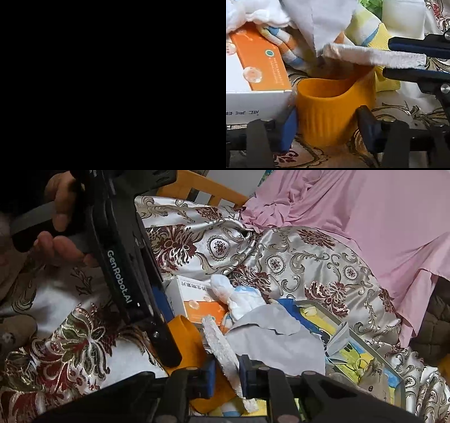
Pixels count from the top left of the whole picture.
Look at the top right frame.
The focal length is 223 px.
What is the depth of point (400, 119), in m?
0.187
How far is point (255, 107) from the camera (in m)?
0.148
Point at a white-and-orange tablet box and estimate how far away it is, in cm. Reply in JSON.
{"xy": [236, 60], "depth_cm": 14.9}
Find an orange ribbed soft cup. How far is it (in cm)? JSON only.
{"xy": [334, 105], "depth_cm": 13.6}
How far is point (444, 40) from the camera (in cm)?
15.6
